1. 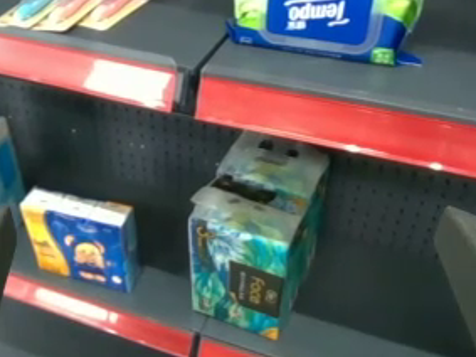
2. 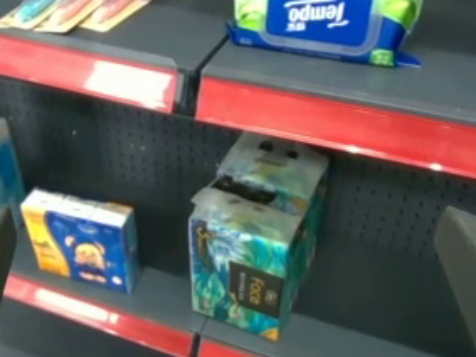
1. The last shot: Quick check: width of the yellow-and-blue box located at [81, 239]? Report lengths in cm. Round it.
16
